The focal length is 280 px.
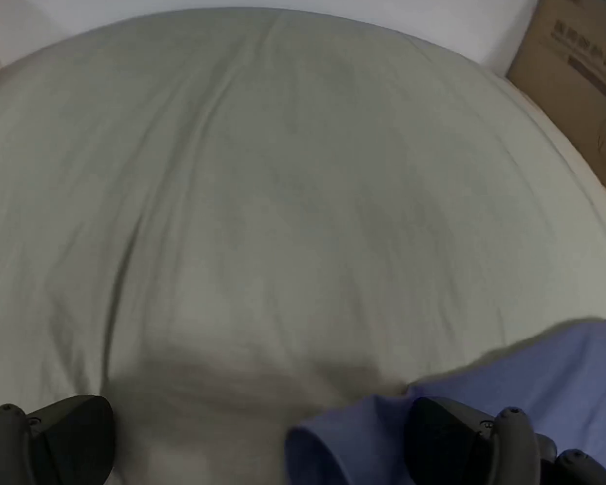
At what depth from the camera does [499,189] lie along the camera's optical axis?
6.38 inches

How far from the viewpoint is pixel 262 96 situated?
0.162m

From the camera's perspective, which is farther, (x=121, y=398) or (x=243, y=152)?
(x=243, y=152)

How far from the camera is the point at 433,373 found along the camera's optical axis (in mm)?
84

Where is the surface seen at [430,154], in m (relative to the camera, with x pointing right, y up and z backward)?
(0.081, 0.056, -0.160)

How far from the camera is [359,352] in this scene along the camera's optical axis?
84 mm

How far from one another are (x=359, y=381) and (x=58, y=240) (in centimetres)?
12.6

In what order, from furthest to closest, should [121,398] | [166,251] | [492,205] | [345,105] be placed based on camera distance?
[345,105] → [492,205] → [166,251] → [121,398]

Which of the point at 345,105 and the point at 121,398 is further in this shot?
the point at 345,105

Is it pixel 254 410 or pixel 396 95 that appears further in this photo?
pixel 396 95

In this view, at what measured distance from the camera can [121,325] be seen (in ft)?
0.237

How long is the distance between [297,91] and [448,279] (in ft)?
0.487

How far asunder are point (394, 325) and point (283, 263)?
0.045 m

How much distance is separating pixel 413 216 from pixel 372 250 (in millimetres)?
33

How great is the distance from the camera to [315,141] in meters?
0.141

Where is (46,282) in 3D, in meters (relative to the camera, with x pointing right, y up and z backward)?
(-0.096, -0.013, -0.072)

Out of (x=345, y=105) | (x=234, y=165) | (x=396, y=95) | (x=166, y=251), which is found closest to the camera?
(x=166, y=251)

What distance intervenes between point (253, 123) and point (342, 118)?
0.055 m

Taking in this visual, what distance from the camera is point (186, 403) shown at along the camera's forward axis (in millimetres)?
66

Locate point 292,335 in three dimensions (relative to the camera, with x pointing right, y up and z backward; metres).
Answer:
(-0.003, -0.029, -0.083)

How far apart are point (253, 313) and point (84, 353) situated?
0.191 ft

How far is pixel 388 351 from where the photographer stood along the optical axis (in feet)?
0.281

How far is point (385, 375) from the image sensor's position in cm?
8.1
